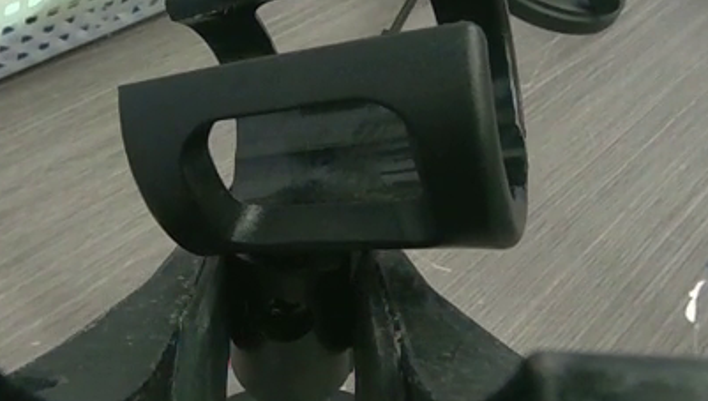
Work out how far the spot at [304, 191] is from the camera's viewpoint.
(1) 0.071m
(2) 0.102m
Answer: 2
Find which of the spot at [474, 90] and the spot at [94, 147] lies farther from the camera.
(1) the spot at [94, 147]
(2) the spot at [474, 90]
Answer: 1
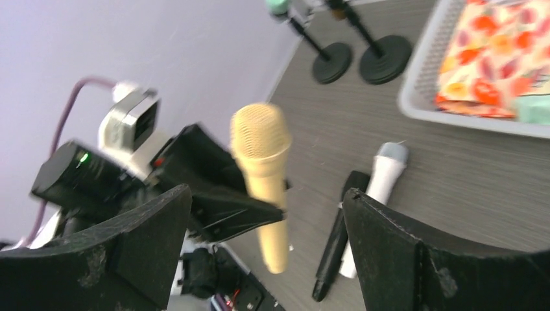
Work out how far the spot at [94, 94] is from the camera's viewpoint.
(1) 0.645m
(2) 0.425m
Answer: 1
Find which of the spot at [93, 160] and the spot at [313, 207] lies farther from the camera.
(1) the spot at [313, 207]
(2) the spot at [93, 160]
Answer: 1
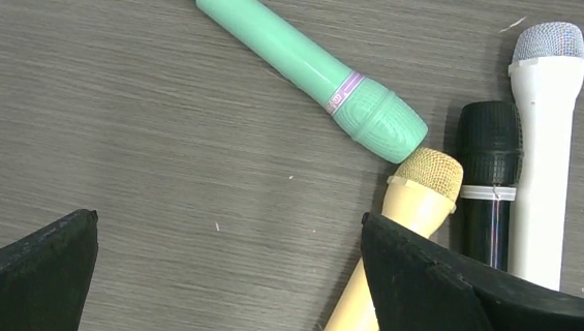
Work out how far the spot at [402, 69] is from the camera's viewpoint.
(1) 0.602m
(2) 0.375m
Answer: 2
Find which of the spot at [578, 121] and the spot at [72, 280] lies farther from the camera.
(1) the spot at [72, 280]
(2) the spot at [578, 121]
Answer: 2
